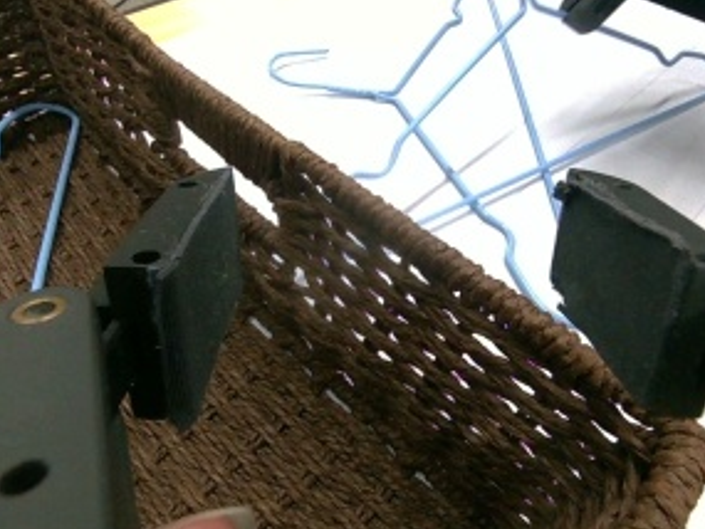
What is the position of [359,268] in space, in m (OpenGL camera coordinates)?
(0.003, -0.001, -0.186)

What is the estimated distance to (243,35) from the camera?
44.8 centimetres

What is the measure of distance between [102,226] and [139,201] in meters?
0.025

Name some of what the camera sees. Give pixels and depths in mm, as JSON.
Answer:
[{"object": "basket wall", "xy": [397, 292], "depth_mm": 178}]

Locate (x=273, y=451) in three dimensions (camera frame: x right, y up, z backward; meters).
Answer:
(-0.033, -0.079, -0.228)

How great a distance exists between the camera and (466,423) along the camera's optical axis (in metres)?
0.183

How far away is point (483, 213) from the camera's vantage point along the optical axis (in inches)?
12.91

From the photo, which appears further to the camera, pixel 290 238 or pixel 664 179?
pixel 664 179

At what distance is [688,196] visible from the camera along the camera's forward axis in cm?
35.3

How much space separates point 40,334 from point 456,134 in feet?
1.137

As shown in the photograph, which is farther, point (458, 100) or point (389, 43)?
point (389, 43)

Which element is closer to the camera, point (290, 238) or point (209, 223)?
point (209, 223)

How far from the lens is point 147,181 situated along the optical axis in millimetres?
292

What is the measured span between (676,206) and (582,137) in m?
0.082

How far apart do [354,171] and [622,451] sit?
0.249 meters

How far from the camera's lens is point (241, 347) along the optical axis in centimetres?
25.8

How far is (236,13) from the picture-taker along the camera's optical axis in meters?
0.515

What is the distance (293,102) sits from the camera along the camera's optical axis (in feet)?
1.292
